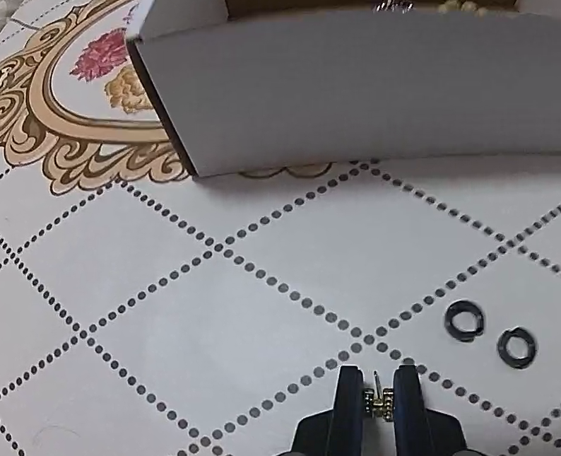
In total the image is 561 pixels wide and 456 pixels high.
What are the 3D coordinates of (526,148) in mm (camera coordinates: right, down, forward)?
(100, -35, 158)

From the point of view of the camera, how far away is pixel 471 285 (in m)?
0.14

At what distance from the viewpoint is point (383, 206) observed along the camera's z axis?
0.16 meters

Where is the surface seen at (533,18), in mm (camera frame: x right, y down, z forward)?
(70, -65, 101)

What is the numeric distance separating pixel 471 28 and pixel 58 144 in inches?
7.86

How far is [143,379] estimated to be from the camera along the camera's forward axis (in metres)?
0.14

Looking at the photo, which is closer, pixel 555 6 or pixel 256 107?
pixel 256 107

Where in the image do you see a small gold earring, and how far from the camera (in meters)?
(380, 401), 0.124 meters

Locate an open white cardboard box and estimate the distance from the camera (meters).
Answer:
(393, 96), 0.138 meters

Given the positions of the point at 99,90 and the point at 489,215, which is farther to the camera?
the point at 99,90

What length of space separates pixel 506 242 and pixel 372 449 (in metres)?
0.09

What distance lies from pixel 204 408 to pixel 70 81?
20.7 centimetres

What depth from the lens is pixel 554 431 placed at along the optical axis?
0.356 feet

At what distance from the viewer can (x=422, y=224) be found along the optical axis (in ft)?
0.50

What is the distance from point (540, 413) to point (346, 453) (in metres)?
0.08

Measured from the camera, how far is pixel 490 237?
0.478 feet

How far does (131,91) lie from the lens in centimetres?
21.4

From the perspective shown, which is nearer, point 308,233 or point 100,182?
point 308,233

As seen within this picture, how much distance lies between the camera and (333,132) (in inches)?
6.10
